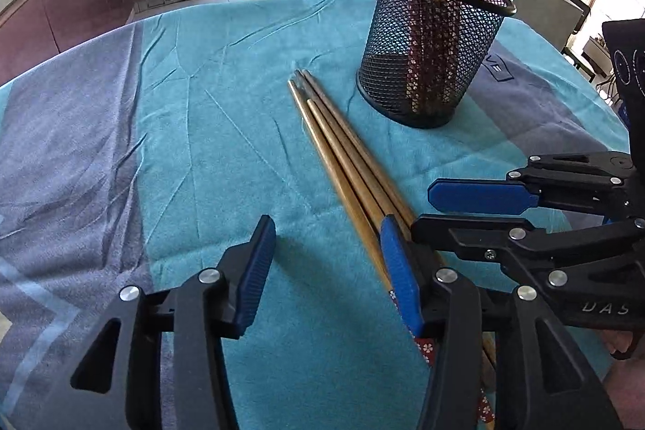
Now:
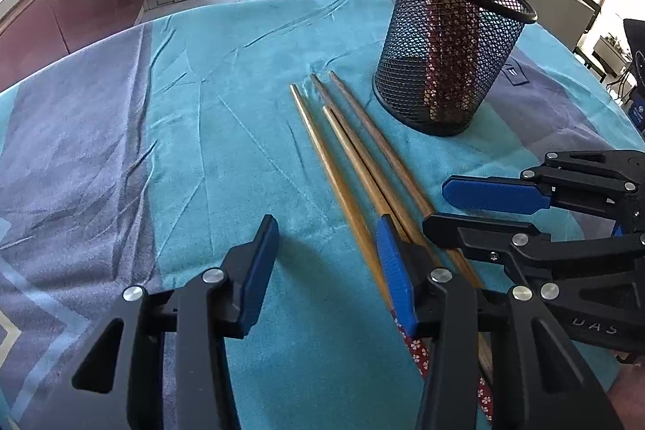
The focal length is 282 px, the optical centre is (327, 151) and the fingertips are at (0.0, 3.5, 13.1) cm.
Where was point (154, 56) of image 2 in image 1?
[145, 54]
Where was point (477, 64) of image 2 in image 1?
[457, 58]
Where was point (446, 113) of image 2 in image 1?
[427, 105]
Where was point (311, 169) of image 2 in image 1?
[295, 160]
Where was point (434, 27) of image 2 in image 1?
[415, 22]
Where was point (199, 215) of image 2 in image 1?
[186, 204]
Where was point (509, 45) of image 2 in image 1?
[489, 38]
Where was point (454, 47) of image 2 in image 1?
[434, 41]
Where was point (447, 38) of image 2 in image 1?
[427, 32]
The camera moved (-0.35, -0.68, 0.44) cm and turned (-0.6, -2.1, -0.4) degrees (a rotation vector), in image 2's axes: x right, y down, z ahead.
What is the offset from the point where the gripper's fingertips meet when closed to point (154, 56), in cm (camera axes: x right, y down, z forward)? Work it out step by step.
In image 1: (145, 54)
Lens distortion: too large to triangulate
Estimated depth ≈ 19.6 cm
Right of the camera ≈ -14.7 cm
Down from the camera ≈ -8.1 cm
Offset = (right, down, depth) - fingertips = (-14.7, -8.1, 19.6) - (0.0, 3.5, 13.1) = (-14.7, -11.6, 6.5) cm
Between the fingers? no
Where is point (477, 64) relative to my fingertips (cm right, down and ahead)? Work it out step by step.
In image 1: (457, 58)
Lens distortion: large, but it mostly cancels out here
With the camera's turn undone = (457, 58) rotated by (0.6, 2.1, 0.4) degrees = (471, 54)
Parallax in y = 54 - 64 = -10 px
Pixels from centre = 54 - 151 = -97 px
Depth = (focal length · move down - pixels from centre · move ahead) / parallax = (282 · (-0.68) - (-97) · 0.44) / (-10) = (-191.76 - (-42.68)) / (-10) = -149.08 / (-10) = 14.9 cm
Right of the camera ≈ 9.1 cm
Down from the camera ≈ -5.3 cm
Offset = (right, down, depth) - fingertips = (9.1, -5.3, 14.9) - (0.0, 3.5, 13.1) = (9.1, -8.8, 1.8) cm
Between the fingers? no
